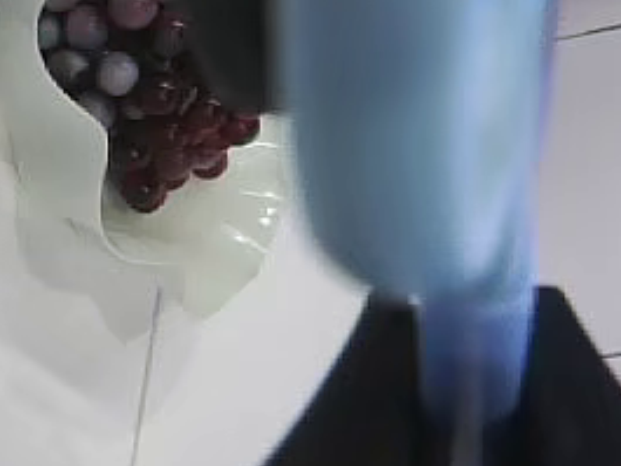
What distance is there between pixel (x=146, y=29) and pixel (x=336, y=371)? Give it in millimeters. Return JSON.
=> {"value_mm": 397}
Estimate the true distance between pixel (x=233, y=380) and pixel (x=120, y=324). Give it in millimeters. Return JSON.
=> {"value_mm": 115}
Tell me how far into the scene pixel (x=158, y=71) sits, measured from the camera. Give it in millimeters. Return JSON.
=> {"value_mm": 483}
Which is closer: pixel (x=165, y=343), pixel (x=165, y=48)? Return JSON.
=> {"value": "pixel (x=165, y=48)"}
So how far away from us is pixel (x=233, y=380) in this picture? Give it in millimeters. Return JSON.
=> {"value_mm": 648}
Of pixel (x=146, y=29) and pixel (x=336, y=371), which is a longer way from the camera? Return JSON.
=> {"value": "pixel (x=146, y=29)"}
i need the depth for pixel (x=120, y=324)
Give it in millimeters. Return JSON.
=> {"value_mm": 549}
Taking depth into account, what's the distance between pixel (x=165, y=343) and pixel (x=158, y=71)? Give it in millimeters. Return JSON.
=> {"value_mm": 157}
